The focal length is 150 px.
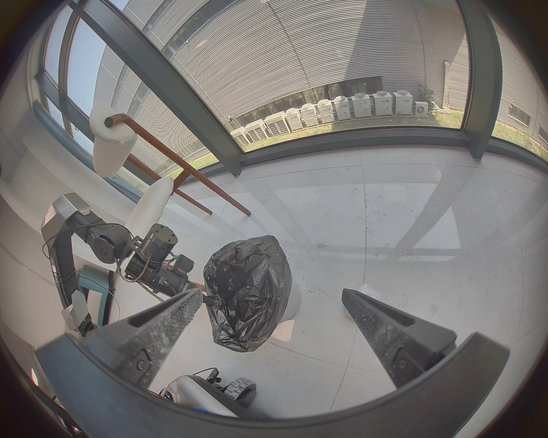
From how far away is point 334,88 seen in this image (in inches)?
19.53

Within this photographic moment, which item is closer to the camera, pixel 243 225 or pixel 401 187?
pixel 401 187

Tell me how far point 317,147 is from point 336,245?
21.31 inches

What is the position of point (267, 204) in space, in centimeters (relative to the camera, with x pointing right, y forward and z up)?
(-2.7, 75.6, 7.9)

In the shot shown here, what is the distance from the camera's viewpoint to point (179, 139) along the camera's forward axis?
94.6 cm

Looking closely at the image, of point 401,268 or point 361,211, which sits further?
point 361,211

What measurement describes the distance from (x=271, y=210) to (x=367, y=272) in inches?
19.45

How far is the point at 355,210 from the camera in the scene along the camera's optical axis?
527 millimetres

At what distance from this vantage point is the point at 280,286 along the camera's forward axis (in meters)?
0.32

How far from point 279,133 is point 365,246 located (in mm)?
752

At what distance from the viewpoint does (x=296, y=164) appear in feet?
2.60

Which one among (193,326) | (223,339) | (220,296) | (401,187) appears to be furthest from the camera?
(193,326)

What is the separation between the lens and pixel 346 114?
587mm

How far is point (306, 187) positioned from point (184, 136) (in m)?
0.98

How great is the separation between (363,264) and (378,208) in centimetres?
21.9

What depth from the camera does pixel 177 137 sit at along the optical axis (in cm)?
92.9

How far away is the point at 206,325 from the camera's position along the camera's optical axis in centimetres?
58.7

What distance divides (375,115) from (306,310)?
90.3 cm

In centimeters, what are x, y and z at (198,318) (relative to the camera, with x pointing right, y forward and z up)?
(-38.6, 63.1, -51.5)

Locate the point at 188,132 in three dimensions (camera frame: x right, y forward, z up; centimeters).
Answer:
(-59.9, 87.4, 62.2)

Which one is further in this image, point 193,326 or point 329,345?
point 193,326

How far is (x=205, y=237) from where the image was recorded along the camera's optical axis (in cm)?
87.8

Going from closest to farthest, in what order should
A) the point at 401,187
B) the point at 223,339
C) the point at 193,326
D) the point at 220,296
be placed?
the point at 223,339
the point at 220,296
the point at 401,187
the point at 193,326
